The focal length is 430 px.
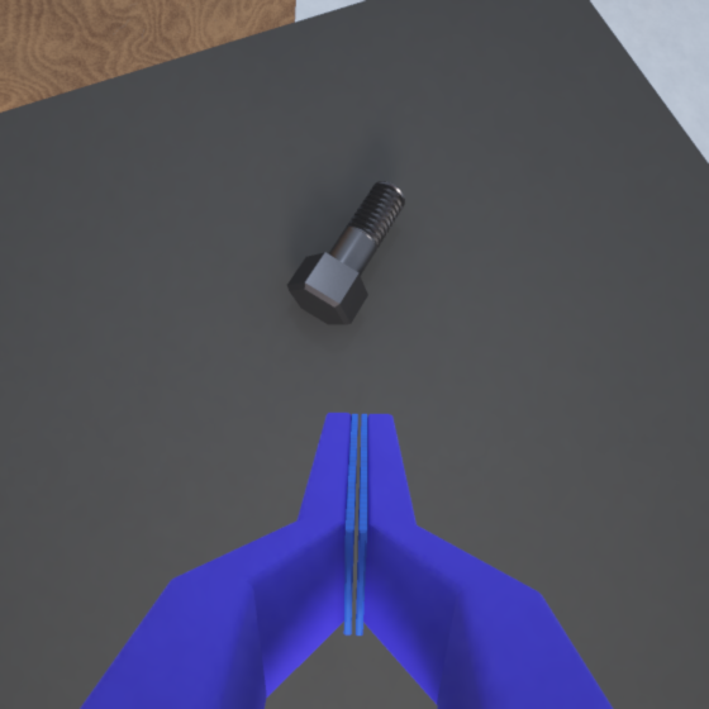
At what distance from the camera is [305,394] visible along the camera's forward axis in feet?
0.698

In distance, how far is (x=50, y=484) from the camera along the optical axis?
0.606ft

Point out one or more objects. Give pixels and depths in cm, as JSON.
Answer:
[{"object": "bolt", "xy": [336, 275], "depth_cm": 19.6}]

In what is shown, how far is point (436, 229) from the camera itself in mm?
246

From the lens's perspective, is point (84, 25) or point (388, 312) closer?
point (388, 312)

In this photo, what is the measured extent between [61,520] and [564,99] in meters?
0.371

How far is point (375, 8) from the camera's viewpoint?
0.898ft

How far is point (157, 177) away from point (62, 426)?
0.130 m

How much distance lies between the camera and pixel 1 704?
16.6 cm

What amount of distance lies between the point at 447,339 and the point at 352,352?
5.3cm

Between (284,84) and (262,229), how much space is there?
9.4 centimetres

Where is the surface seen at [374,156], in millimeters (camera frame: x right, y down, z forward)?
(11, -115, 250)

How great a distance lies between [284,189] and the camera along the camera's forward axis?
0.235 meters

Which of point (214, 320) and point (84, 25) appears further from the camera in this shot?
point (84, 25)

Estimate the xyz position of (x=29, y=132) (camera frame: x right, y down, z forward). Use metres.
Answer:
(-0.163, -0.112, 0.216)

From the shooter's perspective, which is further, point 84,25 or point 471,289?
point 84,25

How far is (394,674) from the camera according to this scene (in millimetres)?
193

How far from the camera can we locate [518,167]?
0.267 meters
